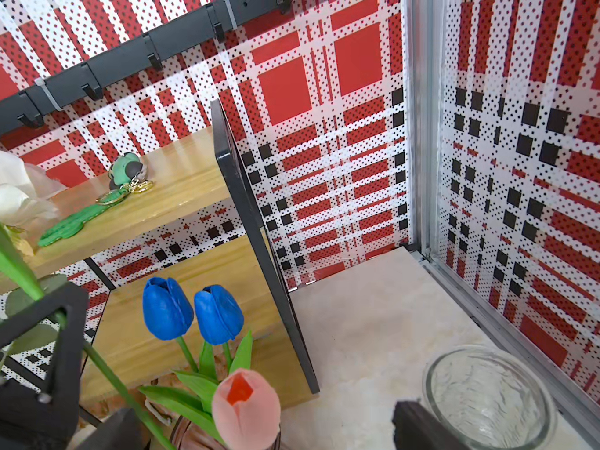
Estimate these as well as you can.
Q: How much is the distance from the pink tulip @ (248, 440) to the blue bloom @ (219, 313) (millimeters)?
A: Around 93 millimeters.
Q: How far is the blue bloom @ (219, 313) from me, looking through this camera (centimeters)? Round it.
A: Around 22 centimeters.
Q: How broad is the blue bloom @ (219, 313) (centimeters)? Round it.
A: Around 3 centimeters.
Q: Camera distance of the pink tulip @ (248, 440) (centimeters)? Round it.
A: Around 14 centimeters.
